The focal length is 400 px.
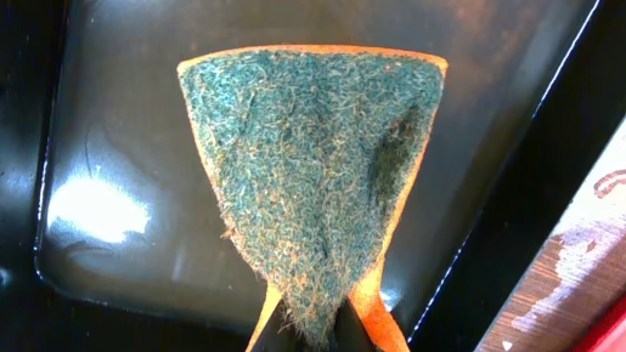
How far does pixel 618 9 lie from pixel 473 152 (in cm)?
6.8

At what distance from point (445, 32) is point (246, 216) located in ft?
0.351

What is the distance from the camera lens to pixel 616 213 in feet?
0.618

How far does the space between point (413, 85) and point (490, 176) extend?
95mm

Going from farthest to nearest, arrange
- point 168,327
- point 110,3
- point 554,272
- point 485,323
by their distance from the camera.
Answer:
point 554,272, point 168,327, point 485,323, point 110,3

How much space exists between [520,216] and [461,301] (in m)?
0.046

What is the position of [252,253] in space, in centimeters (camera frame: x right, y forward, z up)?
(-1.3, 8.4, -1.6)

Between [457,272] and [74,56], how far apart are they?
0.175 meters

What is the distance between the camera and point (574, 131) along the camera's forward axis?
0.452 feet

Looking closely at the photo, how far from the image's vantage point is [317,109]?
85 millimetres

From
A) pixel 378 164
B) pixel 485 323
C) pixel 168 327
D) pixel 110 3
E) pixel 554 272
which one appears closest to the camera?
pixel 378 164

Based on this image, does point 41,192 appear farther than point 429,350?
No

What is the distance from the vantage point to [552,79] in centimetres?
15.3

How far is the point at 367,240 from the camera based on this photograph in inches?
3.37

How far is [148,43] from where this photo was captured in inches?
5.43

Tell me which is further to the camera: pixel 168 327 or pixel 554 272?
pixel 554 272

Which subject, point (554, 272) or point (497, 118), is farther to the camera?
point (554, 272)

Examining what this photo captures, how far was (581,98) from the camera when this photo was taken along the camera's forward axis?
139mm

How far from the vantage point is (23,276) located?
0.508ft

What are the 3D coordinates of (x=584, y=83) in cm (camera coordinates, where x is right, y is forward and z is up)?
(9.8, 14.0, 3.3)

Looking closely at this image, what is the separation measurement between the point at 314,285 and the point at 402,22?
0.105 meters

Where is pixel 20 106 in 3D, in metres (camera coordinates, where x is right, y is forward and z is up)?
(-0.092, 0.124, 0.022)

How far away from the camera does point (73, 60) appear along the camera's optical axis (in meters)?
0.137
